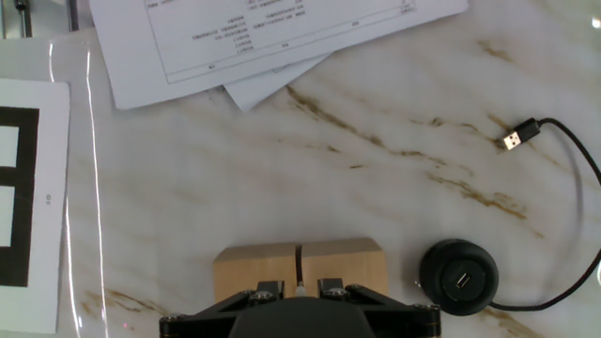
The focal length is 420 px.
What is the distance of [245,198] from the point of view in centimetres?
36.0

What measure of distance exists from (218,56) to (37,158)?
17.5 centimetres

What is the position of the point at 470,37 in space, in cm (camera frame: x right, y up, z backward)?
(14.1, 11.7, -36.1)

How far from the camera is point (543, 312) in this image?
1.184ft

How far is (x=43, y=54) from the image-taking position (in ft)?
1.175

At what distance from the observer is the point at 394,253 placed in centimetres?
36.1

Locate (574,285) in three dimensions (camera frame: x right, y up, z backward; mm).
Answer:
(223, -91, -350)

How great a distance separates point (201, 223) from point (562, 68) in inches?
13.13

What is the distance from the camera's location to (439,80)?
14.21 inches

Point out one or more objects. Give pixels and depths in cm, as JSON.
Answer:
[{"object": "docking station", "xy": [458, 280], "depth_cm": 34.0}, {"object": "printed papers", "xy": [262, 38], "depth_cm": 35.8}, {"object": "loose plug", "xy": [513, 141], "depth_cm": 35.5}]

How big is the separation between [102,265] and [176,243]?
2.51 inches

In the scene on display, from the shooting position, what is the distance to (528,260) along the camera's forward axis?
36.1 centimetres

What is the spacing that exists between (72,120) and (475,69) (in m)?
0.343

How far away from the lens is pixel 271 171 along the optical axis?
36.0cm

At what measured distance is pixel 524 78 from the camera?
0.361 meters
